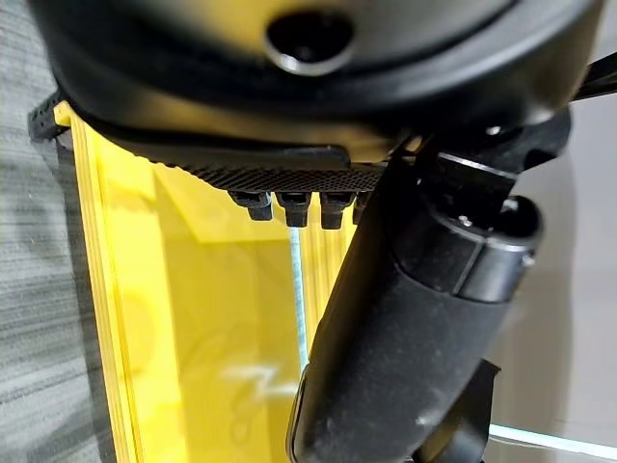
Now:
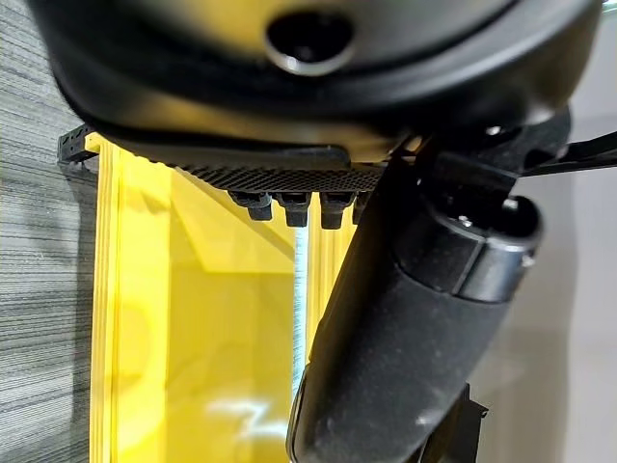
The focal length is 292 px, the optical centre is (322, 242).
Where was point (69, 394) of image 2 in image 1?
[84, 373]
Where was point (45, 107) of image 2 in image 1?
[8, 82]
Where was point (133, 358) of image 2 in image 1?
[141, 333]
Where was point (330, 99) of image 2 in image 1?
on the gripper
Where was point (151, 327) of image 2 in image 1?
[155, 302]
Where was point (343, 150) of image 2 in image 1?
on the gripper
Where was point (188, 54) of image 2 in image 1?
on the gripper
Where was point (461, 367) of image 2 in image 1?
on the gripper
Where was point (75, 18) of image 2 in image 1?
on the gripper
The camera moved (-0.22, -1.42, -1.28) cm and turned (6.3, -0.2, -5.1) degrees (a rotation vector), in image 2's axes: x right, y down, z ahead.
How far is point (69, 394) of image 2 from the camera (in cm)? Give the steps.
In image 1: (84, 373)
Lens distortion: small
With the camera's turn undone = (84, 373) rotated by (-6.3, 0.2, 5.1) degrees = (60, 390)
Parallax in x = 60 - 69 = -9 px, too small to triangulate
Depth ≈ 53.5 cm
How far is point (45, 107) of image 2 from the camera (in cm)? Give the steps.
In image 1: (8, 82)
Lens distortion: too large to triangulate
Depth ≈ 50.2 cm
